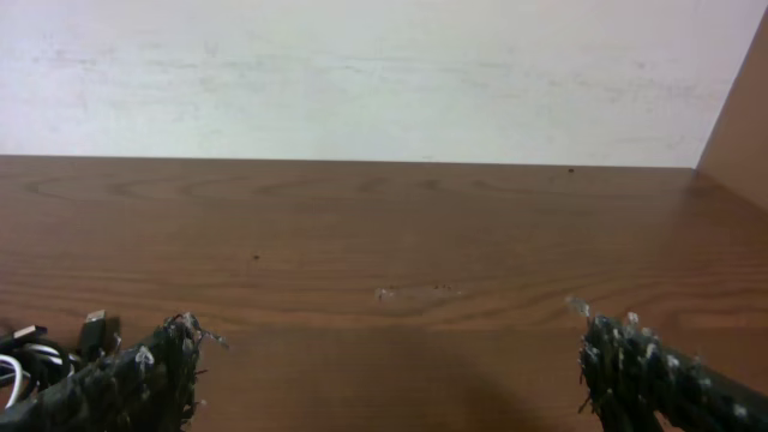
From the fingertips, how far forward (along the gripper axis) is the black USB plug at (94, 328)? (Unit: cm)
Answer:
Something like 15.6 cm.
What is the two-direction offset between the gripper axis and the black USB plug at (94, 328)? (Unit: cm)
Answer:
Shift 21.7 cm to the left and 12.9 cm down.
